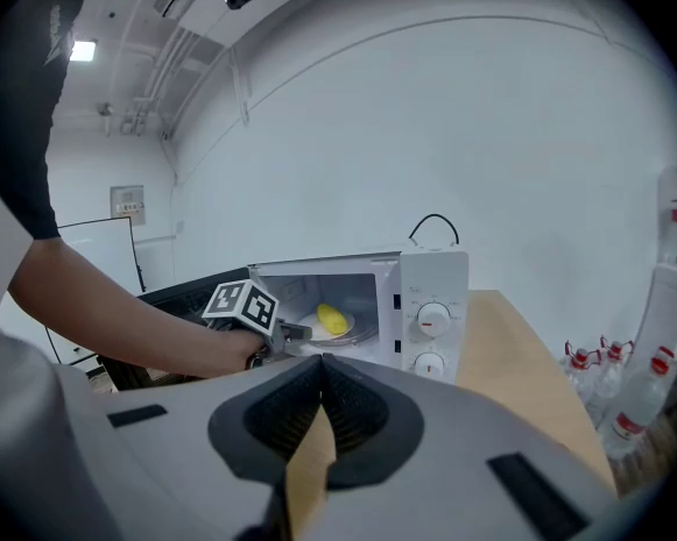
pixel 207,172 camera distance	1.194 meters.
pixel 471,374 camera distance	0.262 meters.
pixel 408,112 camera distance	0.548 meters.
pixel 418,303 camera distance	0.203 meters.
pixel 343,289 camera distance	0.581 meters.
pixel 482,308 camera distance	0.480 meters.
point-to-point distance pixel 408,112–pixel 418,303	0.789 meters.
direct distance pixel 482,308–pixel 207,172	2.022 meters.
